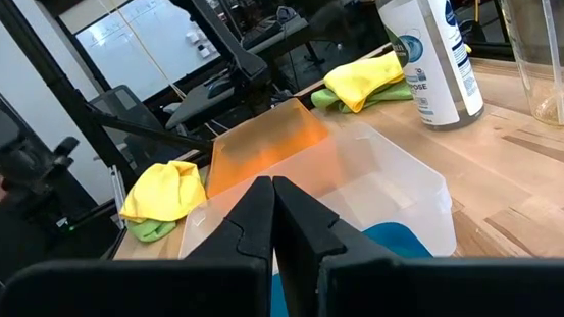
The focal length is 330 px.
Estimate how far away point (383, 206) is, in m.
0.36
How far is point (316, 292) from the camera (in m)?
0.06
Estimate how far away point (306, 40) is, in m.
1.09
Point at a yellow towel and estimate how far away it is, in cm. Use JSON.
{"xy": [166, 194], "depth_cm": 60.6}
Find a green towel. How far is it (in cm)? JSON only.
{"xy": [150, 230], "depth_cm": 58.4}
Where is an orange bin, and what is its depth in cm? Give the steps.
Location: (286, 129)
Edge pixels: (210, 169), (313, 116)
Apparent size = √((313 − 210)² + (169 − 116)²) = 116 px
Physical size ≈ 20.5 cm
Distance = focal length × physical size / apparent size = 330 × 20.5 / 116 = 58.3 cm
